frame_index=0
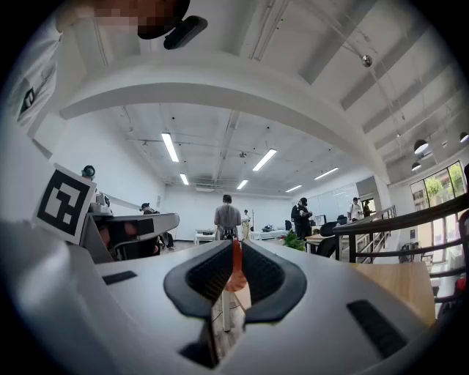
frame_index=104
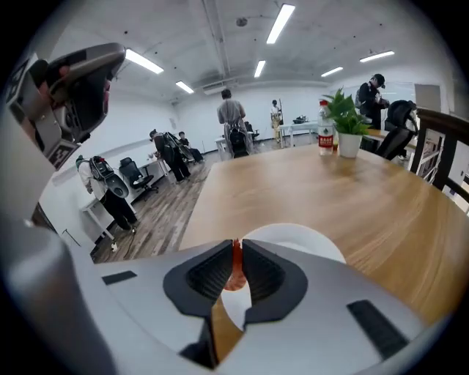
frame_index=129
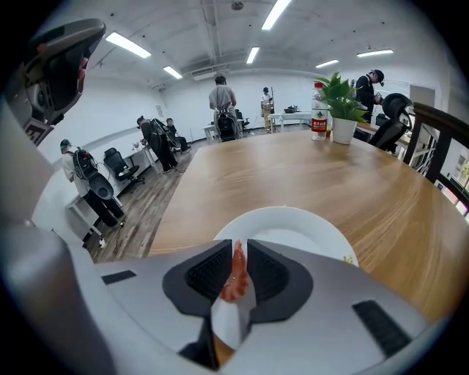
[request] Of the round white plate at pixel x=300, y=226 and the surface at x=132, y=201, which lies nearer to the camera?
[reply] In this photo, of the round white plate at pixel x=300, y=226 and the surface at x=132, y=201, the one closer to the camera is the round white plate at pixel x=300, y=226.
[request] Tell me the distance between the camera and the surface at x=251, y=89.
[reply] The z-distance from the camera to the surface at x=251, y=89 is 4.19m.
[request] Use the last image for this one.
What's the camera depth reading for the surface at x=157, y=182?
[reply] From where the picture was taken, the surface at x=157, y=182 is about 2.34m away.
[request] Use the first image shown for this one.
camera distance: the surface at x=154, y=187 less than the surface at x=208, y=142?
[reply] no
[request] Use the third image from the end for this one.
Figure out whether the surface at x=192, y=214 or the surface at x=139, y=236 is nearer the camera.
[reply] The nearer to the camera, of the surface at x=139, y=236 and the surface at x=192, y=214, is the surface at x=139, y=236.
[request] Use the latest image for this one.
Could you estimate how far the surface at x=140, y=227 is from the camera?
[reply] Along the camera's viewing axis, the surface at x=140, y=227 is 1.24m out.
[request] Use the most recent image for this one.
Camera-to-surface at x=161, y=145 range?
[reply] The surface at x=161, y=145 lies at roughly 2.36m from the camera.
